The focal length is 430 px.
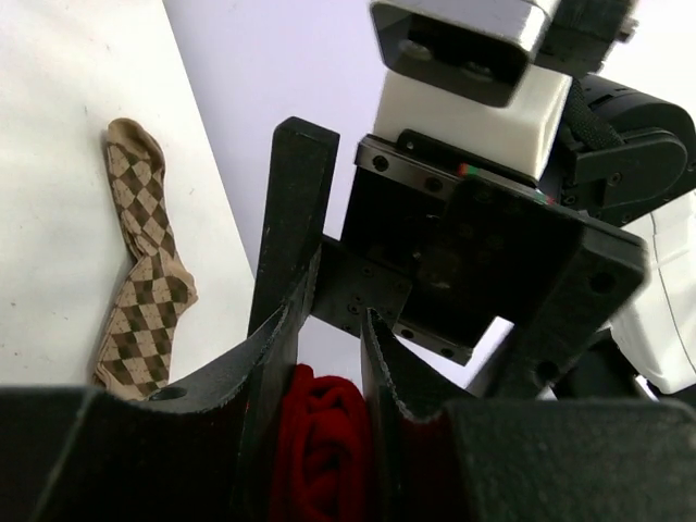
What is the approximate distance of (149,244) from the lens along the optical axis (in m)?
0.40

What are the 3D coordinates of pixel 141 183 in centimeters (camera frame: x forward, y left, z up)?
(43.0, 20.8, 8.2)

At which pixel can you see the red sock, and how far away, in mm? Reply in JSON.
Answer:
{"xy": [321, 446], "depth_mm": 96}

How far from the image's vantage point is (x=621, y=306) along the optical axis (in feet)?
0.40

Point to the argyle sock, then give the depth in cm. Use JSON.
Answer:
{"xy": [141, 261], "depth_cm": 37.4}

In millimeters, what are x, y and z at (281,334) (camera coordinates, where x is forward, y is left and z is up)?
(112, 17, -19)

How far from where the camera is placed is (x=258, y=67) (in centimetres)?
69.8

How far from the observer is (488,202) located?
13.5 centimetres

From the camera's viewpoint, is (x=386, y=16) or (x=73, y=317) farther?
(x=73, y=317)

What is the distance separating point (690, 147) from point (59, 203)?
1.344 feet

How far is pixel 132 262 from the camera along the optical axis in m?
0.39

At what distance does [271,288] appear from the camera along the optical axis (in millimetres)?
154

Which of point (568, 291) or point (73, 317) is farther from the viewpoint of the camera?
point (73, 317)

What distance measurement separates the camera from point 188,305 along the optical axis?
17.30 inches

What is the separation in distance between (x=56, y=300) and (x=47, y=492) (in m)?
0.33

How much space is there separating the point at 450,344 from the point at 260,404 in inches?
4.97

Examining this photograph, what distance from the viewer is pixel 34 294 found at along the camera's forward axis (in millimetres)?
282

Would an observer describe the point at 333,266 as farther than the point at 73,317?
No

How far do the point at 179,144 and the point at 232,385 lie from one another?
564 mm
